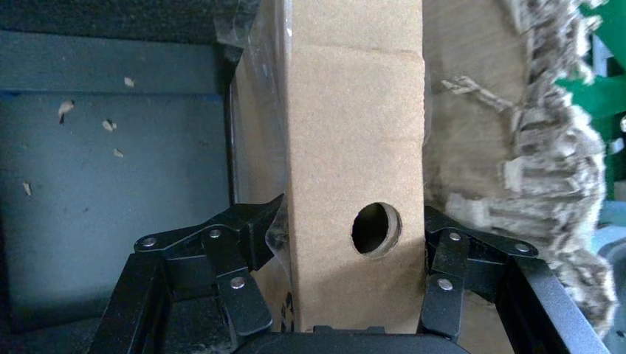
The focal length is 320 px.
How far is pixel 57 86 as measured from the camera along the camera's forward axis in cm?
23.9

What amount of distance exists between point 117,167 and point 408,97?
248mm

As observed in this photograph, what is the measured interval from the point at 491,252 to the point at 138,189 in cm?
26.4

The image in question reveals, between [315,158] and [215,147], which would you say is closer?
[315,158]

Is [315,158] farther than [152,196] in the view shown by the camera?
No

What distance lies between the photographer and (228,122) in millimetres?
291

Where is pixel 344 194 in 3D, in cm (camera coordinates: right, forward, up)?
(1.0, 10.6, -0.5)

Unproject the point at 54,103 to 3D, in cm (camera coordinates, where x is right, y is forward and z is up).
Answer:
(-19.9, 24.4, 5.9)

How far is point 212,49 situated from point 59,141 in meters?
0.140

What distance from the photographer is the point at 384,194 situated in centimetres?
10.9

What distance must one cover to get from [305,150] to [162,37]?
218 millimetres

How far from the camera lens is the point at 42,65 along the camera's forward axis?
23.3 cm

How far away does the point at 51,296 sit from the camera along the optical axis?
25.3 cm

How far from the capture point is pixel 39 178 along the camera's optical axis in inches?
9.62

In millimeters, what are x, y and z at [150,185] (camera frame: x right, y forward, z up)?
(-140, 273, -4)

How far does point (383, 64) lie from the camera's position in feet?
0.344

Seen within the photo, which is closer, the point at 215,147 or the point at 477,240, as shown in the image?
the point at 477,240

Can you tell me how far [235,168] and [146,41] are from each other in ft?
0.406

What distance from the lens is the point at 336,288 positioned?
108 millimetres

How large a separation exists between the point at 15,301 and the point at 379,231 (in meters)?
0.293

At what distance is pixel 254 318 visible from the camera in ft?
0.248
